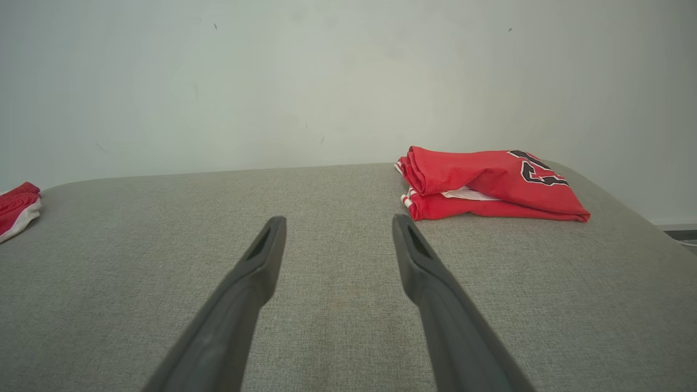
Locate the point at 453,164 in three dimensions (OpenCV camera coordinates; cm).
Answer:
(13.2, -3.5, 33.0)

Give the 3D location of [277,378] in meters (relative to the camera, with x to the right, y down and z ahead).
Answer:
(-0.047, 0.126, 0.177)

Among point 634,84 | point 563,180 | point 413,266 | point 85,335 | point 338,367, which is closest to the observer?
point 413,266

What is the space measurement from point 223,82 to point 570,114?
2.383 ft

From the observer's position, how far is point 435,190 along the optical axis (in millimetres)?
299

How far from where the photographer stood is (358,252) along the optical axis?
0.866ft

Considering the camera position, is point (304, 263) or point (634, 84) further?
point (634, 84)

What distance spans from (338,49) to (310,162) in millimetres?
246

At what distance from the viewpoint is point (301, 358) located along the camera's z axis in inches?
7.35

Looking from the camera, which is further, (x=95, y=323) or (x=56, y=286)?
(x=56, y=286)

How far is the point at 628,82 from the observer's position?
498 mm

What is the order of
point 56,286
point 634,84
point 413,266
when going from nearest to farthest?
point 413,266
point 56,286
point 634,84

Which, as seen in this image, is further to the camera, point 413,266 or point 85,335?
point 85,335

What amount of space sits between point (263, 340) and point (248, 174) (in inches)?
12.21

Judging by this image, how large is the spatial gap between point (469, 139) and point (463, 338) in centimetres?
59.3

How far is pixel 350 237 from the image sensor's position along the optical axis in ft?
0.931

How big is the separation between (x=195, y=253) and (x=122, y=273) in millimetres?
71

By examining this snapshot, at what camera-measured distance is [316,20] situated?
48.8 centimetres

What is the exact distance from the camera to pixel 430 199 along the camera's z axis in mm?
305

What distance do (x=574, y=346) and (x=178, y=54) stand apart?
724mm

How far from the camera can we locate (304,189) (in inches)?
15.03

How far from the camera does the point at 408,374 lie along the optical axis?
6.83 inches

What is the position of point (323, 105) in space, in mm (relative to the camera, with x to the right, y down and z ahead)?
(-50, -185, 563)
